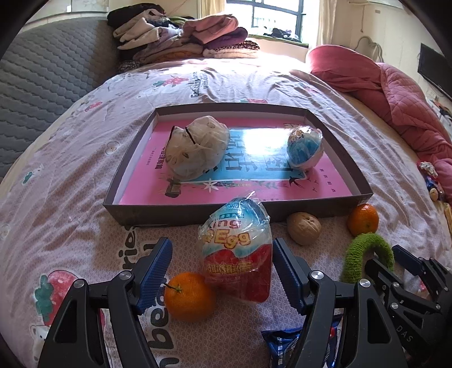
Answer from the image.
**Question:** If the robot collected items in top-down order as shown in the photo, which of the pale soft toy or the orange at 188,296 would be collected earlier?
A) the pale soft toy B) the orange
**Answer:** A) the pale soft toy

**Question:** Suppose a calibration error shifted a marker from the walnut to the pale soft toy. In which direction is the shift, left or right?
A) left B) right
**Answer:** A) left

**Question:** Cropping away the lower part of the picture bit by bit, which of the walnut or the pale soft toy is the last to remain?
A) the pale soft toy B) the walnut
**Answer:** A) the pale soft toy

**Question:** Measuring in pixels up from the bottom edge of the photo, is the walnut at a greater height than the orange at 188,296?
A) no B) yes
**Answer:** B) yes

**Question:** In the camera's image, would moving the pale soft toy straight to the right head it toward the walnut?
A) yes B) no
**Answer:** A) yes

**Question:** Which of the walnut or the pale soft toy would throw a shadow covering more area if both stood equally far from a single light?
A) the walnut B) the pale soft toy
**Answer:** B) the pale soft toy

